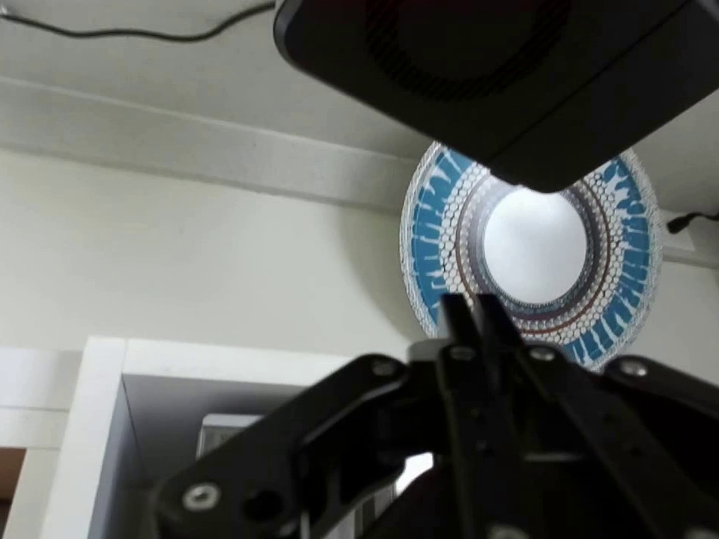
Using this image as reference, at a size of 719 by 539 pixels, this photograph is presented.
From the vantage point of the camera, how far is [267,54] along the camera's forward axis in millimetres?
718

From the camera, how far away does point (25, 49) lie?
711mm

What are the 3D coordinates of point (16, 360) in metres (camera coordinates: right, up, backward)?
(-0.176, -0.047, -0.285)

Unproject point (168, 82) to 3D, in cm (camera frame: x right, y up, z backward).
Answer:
(-26.4, 25.8, -76.2)

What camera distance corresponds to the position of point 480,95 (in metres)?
0.349

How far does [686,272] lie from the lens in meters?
1.009

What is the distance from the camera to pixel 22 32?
0.689 meters

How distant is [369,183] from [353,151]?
62 millimetres

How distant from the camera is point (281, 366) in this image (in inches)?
11.80

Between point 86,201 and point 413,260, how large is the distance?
0.442 meters

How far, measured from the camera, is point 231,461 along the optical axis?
0.093m

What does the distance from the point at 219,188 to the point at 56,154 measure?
214 millimetres

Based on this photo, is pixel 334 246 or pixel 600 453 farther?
pixel 334 246

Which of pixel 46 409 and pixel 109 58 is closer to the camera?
pixel 46 409

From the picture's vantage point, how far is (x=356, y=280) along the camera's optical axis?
2.617 ft

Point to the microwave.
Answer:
[225, 425]

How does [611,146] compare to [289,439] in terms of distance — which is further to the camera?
[611,146]

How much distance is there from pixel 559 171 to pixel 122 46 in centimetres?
57.9
